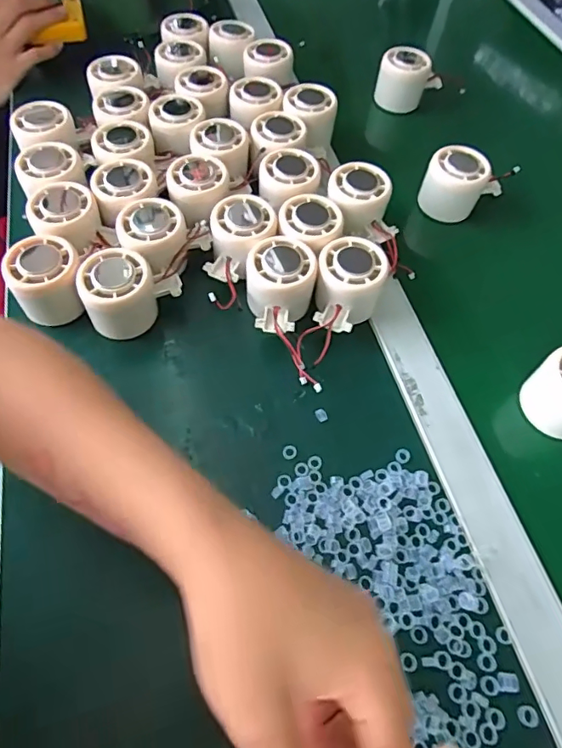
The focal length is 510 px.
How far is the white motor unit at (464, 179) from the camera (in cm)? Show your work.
Opposite edges: (418, 191), (501, 190)
True size ≈ 8.1 cm
Size in pixels = sqrt((501 - 418)^2 + (191 - 190)^2) = 83 px
Distance = focal length * true size / size in pixels = 510 * 8.1 / 83 = 49.8 cm
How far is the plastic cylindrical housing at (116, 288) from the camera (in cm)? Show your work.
Opposite edges: (116, 247), (116, 340)
True size ≈ 7.4 cm
Size in pixels = 340 - 247 = 93 px
Distance = focal length * true size / size in pixels = 510 * 7.4 / 93 = 40.6 cm
